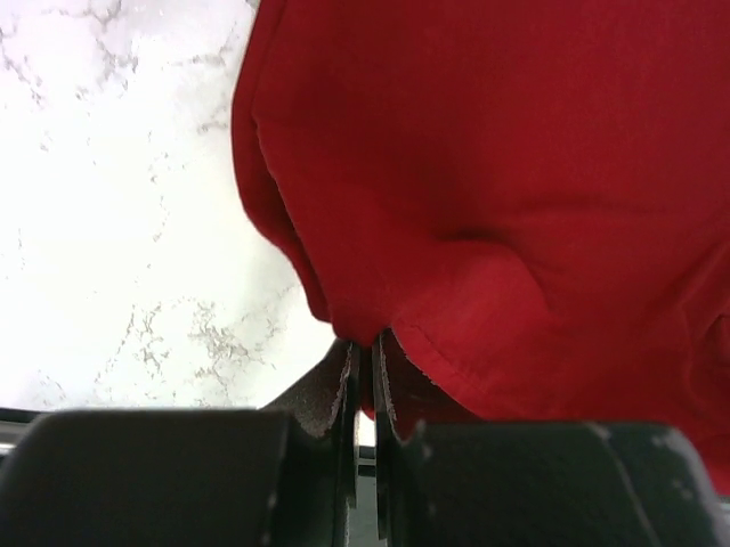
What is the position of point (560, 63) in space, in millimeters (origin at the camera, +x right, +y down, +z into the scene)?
(118, -133, 276)

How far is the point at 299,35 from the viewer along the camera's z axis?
0.24 metres

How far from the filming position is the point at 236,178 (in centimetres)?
25.8

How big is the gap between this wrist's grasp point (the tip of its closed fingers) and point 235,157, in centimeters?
15.5

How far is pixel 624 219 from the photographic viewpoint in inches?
13.07

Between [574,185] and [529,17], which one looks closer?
[529,17]

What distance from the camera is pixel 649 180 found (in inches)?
12.77

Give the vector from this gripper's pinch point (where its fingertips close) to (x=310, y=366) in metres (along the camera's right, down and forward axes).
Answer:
(-0.043, 0.049, 0.184)

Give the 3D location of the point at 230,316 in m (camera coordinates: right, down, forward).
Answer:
(-0.094, 0.027, 0.299)

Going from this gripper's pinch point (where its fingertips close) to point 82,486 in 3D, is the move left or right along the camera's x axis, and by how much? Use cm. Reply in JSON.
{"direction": "left", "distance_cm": 1.9}

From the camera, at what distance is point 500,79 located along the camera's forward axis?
0.27m

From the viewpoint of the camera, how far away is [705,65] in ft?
0.97

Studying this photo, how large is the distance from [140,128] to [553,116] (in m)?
0.25

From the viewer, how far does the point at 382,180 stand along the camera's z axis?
0.28 m

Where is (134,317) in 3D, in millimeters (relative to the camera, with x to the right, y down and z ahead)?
(-150, 27, 281)

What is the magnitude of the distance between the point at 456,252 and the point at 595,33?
0.16 metres

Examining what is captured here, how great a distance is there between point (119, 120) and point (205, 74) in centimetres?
5.2

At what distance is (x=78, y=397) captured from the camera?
0.965 feet

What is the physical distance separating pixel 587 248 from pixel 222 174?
263 mm

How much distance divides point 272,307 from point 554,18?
252 millimetres

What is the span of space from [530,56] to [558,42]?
0.02 m

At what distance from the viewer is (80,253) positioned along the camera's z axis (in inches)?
10.11

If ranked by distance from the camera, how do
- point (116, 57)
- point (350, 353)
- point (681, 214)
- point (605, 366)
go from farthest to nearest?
point (605, 366), point (681, 214), point (116, 57), point (350, 353)

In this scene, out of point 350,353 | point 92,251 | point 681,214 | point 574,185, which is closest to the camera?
point 350,353

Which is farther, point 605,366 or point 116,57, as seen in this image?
point 605,366

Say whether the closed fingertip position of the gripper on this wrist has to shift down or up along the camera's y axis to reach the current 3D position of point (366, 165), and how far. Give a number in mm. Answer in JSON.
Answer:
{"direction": "up", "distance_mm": 87}

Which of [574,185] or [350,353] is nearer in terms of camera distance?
[350,353]
